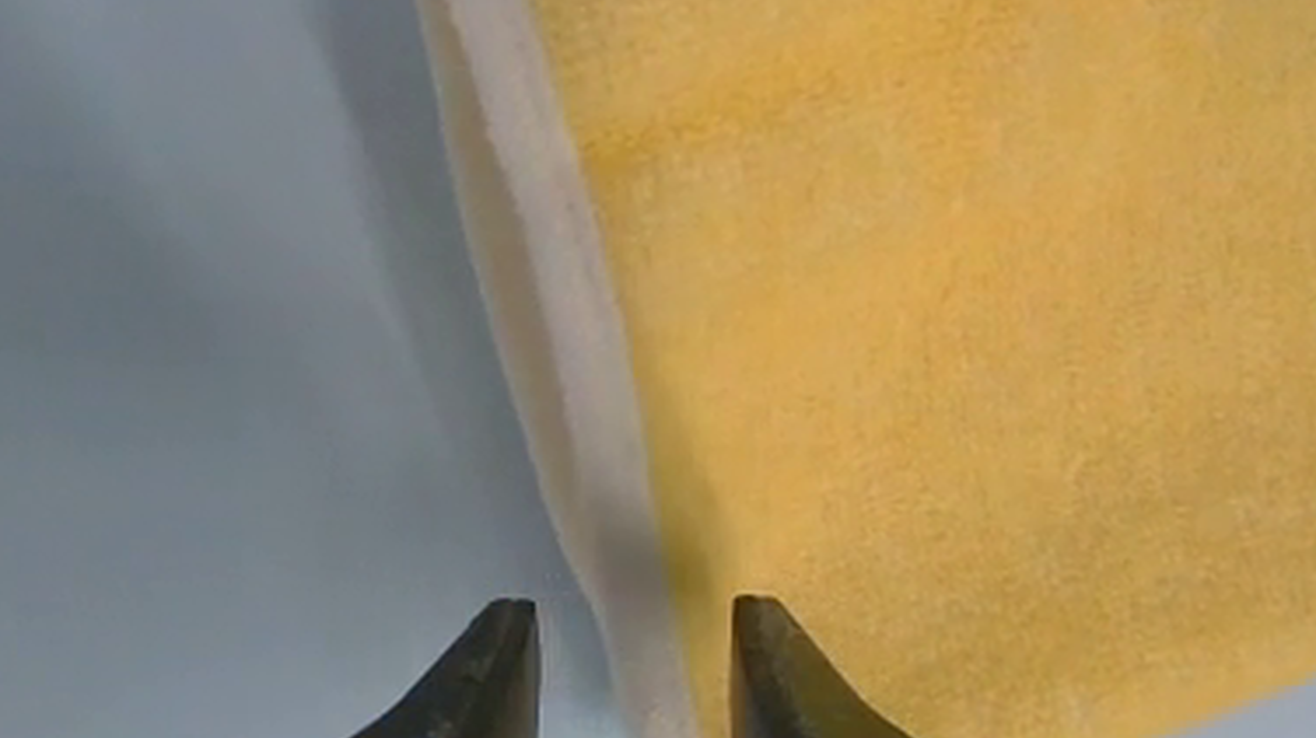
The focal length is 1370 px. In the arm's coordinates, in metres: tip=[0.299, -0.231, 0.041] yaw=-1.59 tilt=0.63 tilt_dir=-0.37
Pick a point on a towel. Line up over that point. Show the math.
Towel: at (1111, 215)
Going straight down, the gripper lands at: (623, 609)
Error right in the picture ≈ 0.058 m
Error up in the picture ≈ 0.040 m
Picture right, in the arm's axes = (cos(yaw), sin(yaw)) = (cos(-1.59), sin(-1.59)) = (-0.019, -1.000)
Picture up, in the arm's axes = (-sin(yaw), cos(yaw)) = (1.000, -0.019)
Move = error right · picture right + error up · picture up = 0.058 · (-0.019, -1.000) + 0.040 · (1.000, -0.019) = (0.039, -0.059) m
New position = tip + move = (0.299, -0.231) + (0.039, -0.059) = (0.338, -0.290) m
Length of the move = √(0.039² + (-0.059)²) = 0.071 m
Lined up to begin with (within 0.02 m)? 0.071 ≥ 0.02, so no
